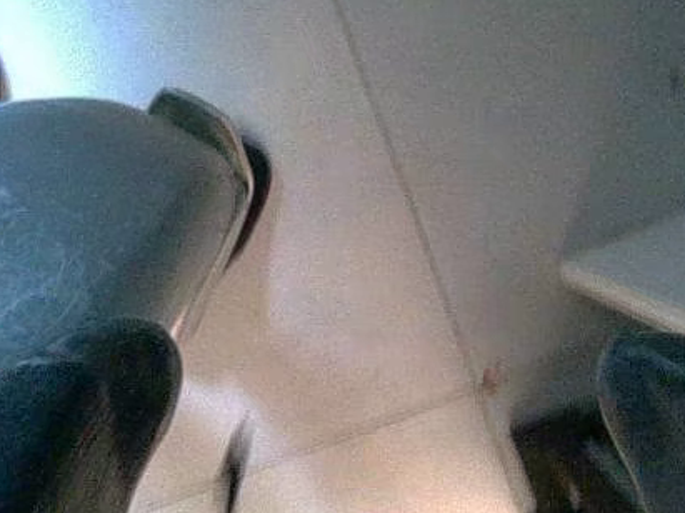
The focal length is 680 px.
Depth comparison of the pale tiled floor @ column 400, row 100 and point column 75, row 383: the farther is the pale tiled floor @ column 400, row 100.
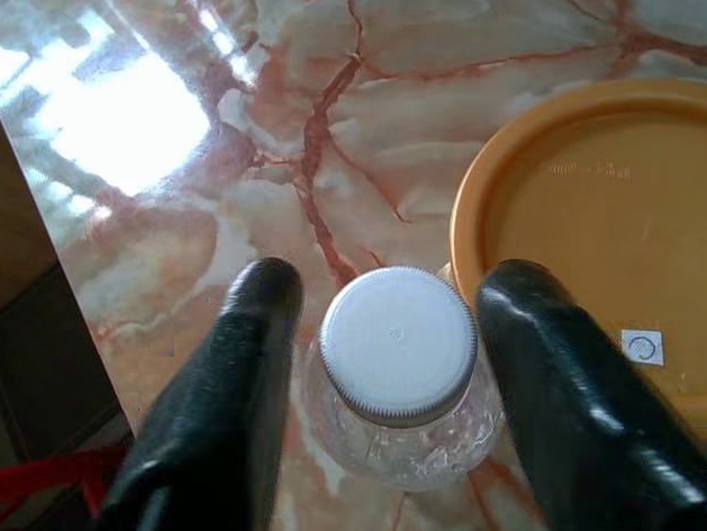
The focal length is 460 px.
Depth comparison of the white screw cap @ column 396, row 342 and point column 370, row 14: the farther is point column 370, row 14.
